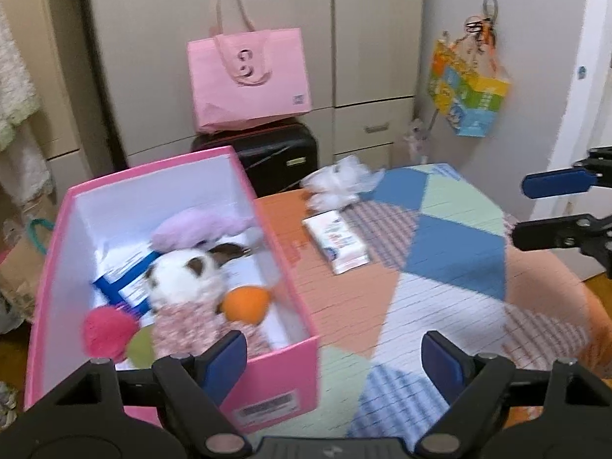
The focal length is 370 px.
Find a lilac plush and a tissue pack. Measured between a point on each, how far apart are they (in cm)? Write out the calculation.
Lilac plush: at (193, 231), depth ≈ 34.0 cm
Tissue pack: at (338, 243), depth ≈ 42.1 cm
Difference in the image plane ≈ 14.3 cm
Depth difference = 42.1 - 34.0 = 8.1 cm
Distance = √(difference in the image plane² + depth difference²) = √(14.3² + 8.1²) = 16.4 cm
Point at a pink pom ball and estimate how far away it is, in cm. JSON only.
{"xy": [110, 332], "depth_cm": 29.7}
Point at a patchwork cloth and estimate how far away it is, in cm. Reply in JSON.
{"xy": [449, 292], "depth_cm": 39.5}
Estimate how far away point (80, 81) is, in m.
0.926
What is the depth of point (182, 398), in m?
0.076
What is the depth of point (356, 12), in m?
1.006
